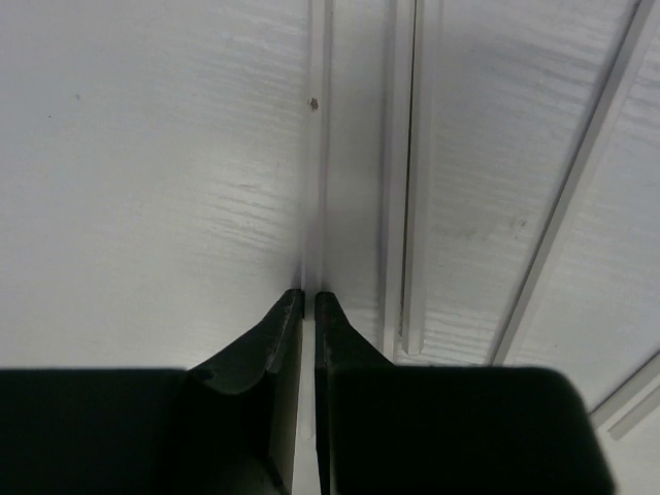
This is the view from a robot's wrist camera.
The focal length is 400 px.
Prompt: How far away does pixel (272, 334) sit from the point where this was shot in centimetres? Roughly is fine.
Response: 10

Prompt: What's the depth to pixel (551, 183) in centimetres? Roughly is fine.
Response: 12

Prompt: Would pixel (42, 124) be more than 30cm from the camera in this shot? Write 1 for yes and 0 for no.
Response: 0

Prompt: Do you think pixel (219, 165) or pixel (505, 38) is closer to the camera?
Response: pixel (505, 38)

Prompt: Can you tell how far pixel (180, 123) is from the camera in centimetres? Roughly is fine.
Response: 12

